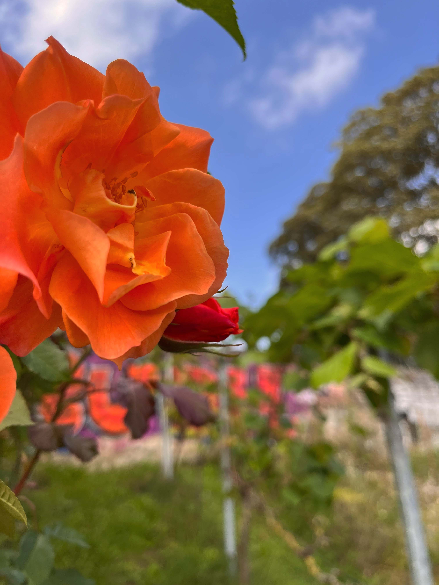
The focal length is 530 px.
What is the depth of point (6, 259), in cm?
18.7
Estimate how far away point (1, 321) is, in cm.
20.1
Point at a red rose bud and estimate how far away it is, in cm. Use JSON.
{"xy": [204, 323], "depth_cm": 22.6}
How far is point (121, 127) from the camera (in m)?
0.219
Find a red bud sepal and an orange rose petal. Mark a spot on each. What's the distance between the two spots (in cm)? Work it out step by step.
Red bud sepal: pixel (195, 347), depth ~ 22.4 cm
Orange rose petal: pixel (99, 317), depth ~ 20.7 cm
Gap across the image ~ 3.9 cm
Depth gap = 22.4 - 20.7 = 1.7 cm
Distance = sqrt(gap across the image**2 + depth gap**2) = sqrt(3.9**2 + 1.7**2) = 4.3 cm
